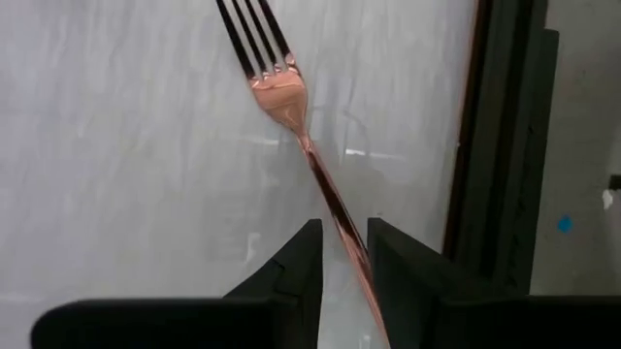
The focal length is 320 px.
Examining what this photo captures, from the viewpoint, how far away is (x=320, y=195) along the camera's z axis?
13.9 centimetres

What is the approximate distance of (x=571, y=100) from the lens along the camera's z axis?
131 millimetres

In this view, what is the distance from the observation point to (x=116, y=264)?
0.141 m

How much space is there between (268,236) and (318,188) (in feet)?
0.101

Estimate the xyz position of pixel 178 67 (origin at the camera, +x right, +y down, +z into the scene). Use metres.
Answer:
(-0.058, -0.048, 0.138)

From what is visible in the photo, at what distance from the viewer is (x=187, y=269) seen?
0.142 m

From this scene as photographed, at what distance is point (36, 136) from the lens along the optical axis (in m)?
0.137

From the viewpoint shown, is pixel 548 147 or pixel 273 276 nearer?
pixel 273 276

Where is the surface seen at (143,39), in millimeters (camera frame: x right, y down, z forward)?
(-74, -61, 137)

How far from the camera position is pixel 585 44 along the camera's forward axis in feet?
0.435

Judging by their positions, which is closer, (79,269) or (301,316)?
(301,316)

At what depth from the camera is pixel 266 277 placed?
0.065m

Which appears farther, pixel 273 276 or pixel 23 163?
pixel 23 163

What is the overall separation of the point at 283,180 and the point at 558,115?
4.71 inches

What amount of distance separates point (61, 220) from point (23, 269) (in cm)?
2.8

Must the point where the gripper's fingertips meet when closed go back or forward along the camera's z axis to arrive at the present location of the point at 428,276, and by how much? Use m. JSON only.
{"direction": "back", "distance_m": 0.043}

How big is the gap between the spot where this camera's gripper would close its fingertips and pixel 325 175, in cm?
3.5

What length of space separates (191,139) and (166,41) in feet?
0.148

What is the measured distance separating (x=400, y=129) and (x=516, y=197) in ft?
0.184

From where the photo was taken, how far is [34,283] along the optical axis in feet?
0.459

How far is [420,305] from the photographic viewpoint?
0.063 metres

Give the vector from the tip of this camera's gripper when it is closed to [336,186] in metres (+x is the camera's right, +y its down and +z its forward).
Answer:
(0.001, -0.014, 0.029)

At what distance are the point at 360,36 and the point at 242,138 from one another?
69 millimetres

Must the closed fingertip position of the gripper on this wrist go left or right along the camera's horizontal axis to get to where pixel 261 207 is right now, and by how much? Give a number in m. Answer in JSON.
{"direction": "left", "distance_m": 0.032}

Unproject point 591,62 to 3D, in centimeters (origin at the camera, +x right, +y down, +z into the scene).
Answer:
(11.9, -4.9, 13.2)
